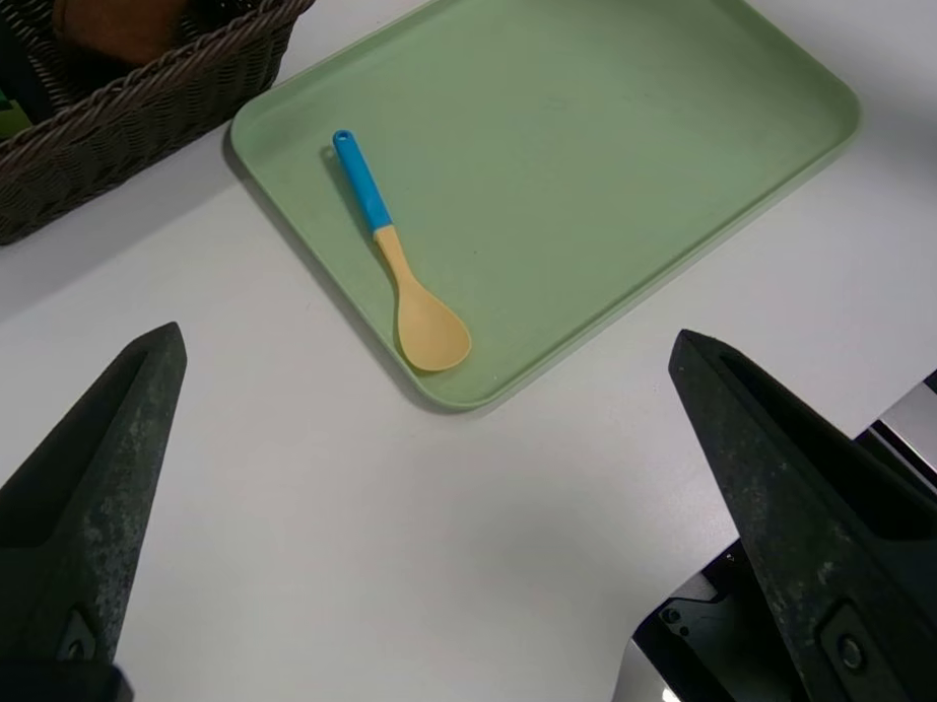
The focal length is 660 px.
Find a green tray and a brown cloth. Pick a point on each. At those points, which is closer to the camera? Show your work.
Green tray: at (586, 130), depth ≈ 45.6 cm
Brown cloth: at (126, 28), depth ≈ 40.5 cm
Comparison: 40.5 < 45.6
Answer: brown cloth
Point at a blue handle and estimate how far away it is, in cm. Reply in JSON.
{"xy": [342, 140], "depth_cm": 43.0}
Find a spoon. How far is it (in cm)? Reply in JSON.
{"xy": [432, 331], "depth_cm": 39.8}
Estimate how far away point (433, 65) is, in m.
0.477
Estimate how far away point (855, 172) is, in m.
0.444
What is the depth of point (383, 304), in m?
0.411
